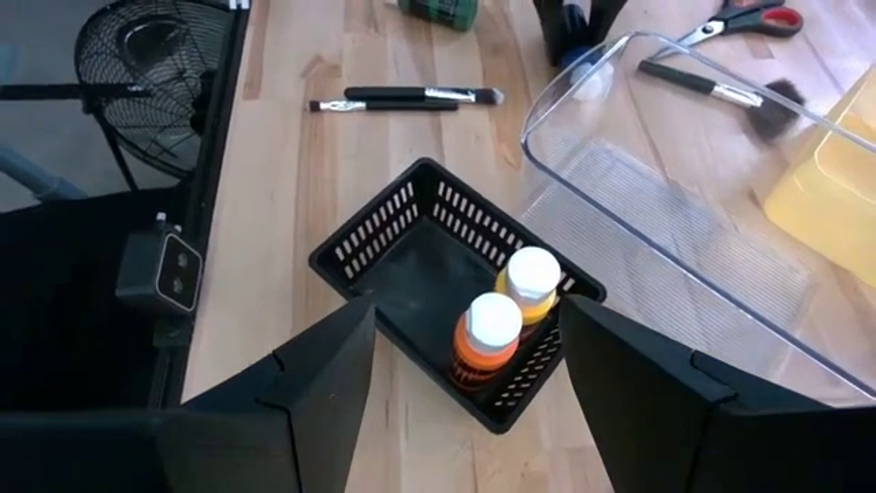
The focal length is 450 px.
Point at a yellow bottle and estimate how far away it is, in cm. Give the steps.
Location: (527, 280)
Edges: (501, 272), (552, 307)
Size in pixels = sqrt((552 - 501)^2 + (307 - 272)^2) = 62 px
True size ≈ 3.4 cm
Depth = focal length * true size / size in pixels = 450 * 3.4 / 62 = 24.7 cm
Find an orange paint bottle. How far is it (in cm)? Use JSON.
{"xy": [490, 321], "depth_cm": 21.4}
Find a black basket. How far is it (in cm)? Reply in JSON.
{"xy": [418, 254], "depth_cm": 33.8}
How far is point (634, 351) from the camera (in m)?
0.075
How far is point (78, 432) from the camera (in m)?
0.035
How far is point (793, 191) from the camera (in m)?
0.334
